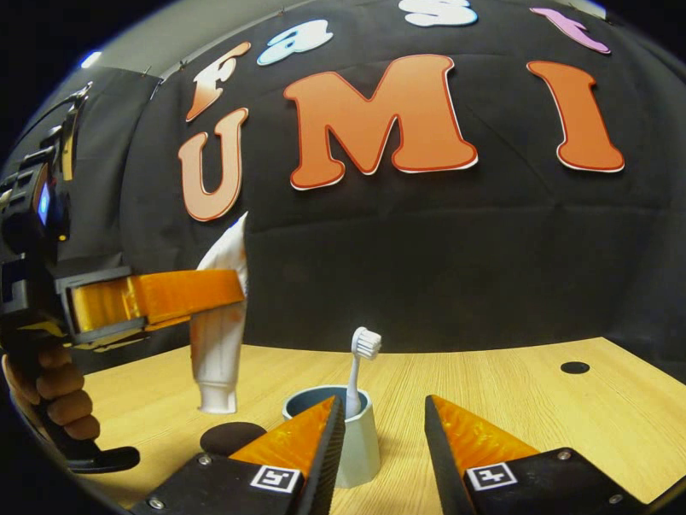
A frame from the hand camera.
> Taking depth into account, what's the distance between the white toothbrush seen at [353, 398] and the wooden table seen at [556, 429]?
About 9.9 in.
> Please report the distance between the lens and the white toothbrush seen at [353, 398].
I'd estimate 7.7 in.
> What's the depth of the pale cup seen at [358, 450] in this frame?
That's 6.7 in.
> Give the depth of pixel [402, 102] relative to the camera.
Looks like 17.6 in.
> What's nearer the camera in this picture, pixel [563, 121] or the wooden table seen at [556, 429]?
I'd say the wooden table seen at [556, 429].
